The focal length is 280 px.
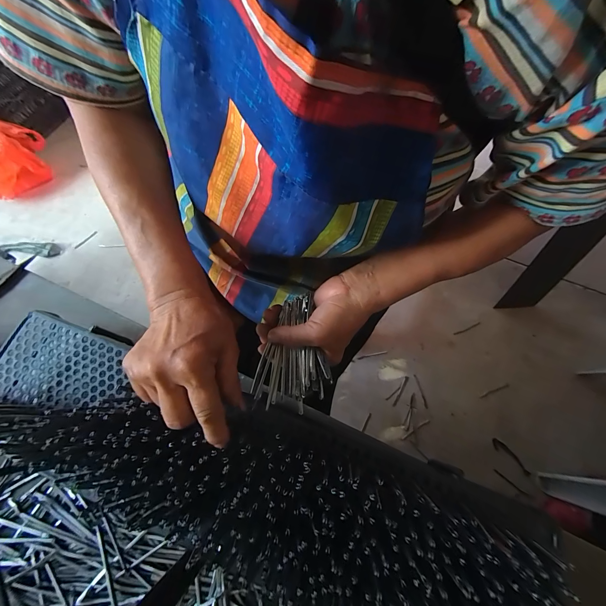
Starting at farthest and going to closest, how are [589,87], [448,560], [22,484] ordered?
[22,484]
[448,560]
[589,87]

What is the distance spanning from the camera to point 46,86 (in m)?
0.22

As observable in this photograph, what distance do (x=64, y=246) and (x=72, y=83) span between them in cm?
122.2

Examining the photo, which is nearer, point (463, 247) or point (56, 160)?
point (463, 247)

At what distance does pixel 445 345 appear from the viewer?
3.103 feet

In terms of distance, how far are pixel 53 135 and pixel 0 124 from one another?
240 millimetres

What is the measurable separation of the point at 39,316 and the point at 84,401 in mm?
127

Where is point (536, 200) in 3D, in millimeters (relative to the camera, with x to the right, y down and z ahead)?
(207, -91, 245)

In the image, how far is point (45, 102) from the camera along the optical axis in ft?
4.32

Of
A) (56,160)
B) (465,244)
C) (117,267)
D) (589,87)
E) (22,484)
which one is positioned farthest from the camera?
(56,160)

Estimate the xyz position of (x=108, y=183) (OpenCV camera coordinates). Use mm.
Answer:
(-181, -111, 257)

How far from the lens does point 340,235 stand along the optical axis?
0.692 feet

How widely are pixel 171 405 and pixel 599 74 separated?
32.7 cm

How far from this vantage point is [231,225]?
0.27 m

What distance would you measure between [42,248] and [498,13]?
1.53m

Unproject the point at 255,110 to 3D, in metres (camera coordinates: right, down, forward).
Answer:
(-0.028, -0.113, 0.161)

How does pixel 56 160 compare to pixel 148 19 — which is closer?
pixel 148 19

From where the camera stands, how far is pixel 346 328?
0.28 metres

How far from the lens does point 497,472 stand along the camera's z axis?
0.78 m

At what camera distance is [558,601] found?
203mm

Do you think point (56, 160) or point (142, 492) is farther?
point (56, 160)

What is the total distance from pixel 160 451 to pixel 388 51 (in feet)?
1.07

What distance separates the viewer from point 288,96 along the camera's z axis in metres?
0.13
